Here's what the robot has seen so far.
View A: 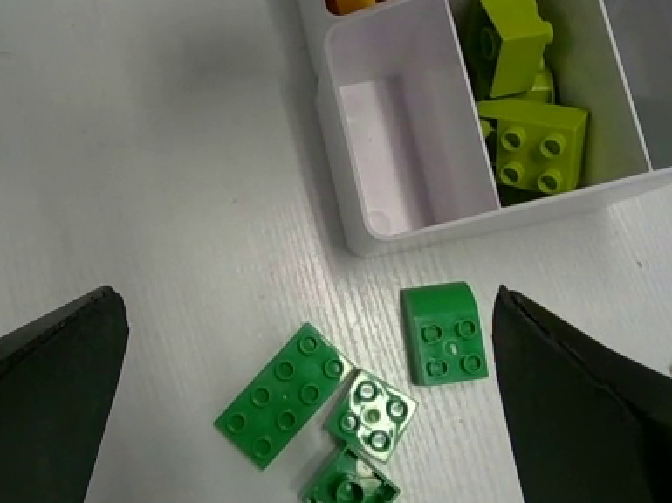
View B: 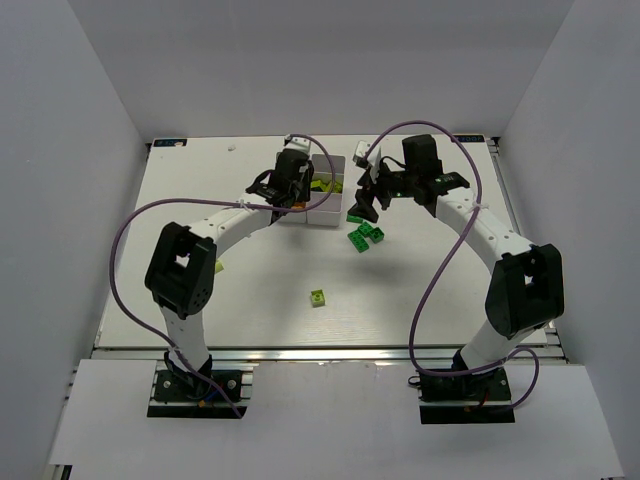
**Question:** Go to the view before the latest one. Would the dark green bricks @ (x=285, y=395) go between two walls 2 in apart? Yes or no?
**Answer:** yes

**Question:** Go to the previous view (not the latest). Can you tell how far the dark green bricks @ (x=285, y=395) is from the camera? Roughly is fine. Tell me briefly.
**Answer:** Roughly 12 in.

